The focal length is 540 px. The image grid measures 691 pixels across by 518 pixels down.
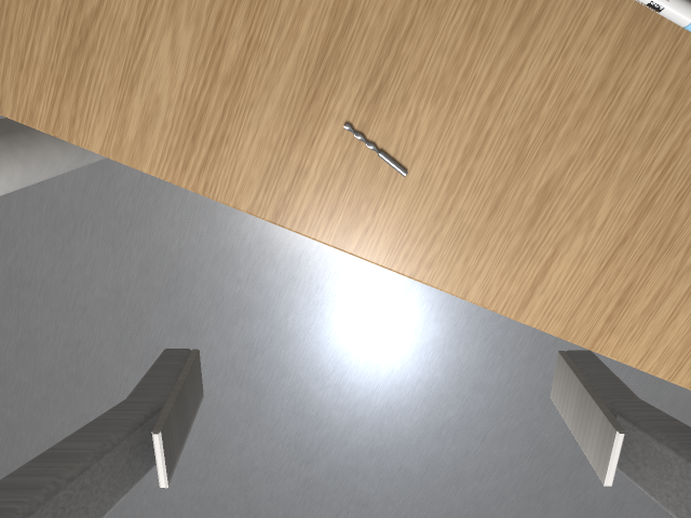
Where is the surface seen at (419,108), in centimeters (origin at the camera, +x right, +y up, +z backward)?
(5.0, 10.2, -36.4)

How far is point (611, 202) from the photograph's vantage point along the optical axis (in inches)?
15.04

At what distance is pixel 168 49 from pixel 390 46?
14.6 centimetres

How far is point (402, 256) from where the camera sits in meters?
0.399

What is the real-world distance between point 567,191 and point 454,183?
81 mm

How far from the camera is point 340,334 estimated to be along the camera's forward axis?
1.156 m

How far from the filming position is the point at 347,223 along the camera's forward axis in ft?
1.287

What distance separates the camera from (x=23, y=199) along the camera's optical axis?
107.2 cm

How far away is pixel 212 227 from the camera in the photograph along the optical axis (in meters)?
1.082

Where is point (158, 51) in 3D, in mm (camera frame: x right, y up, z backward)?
(-123, 137, -356)

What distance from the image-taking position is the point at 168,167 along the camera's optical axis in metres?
0.382

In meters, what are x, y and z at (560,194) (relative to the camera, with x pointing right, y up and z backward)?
(0.154, 0.046, -0.381)

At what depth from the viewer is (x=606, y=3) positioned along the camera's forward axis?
13.35 inches

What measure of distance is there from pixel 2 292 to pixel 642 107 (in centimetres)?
122.2

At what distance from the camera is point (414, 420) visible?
4.021ft
